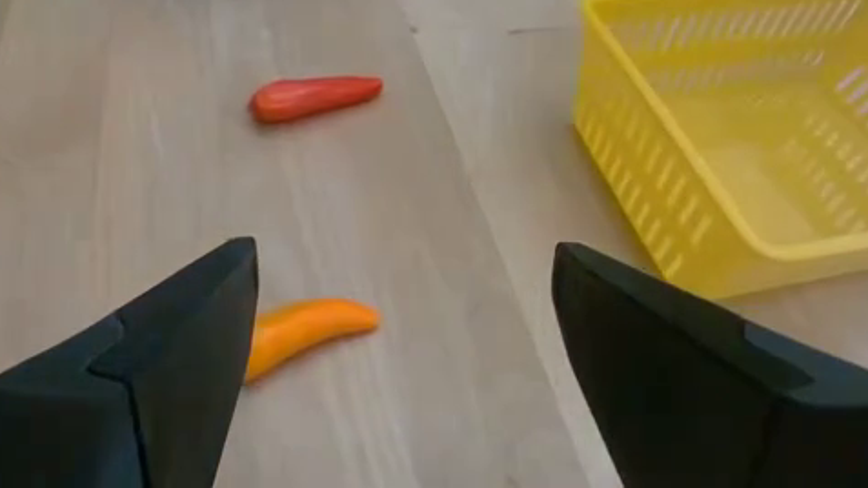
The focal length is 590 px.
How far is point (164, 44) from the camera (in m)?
0.267
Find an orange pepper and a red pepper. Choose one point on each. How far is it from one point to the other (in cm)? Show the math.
Orange pepper: pixel (317, 321), depth: about 18.0 cm
Red pepper: pixel (292, 99), depth: about 23.6 cm
Offset across the image: about 7.5 cm
Depth offset = 23.6 - 18.0 = 5.6 cm
Straight-line distance = sqrt(offset across the image^2 + depth offset^2) = sqrt(7.5^2 + 5.6^2) = 9.4 cm
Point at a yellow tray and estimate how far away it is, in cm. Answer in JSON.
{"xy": [754, 106], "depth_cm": 25.8}
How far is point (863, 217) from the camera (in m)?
0.224
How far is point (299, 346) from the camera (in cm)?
17.7
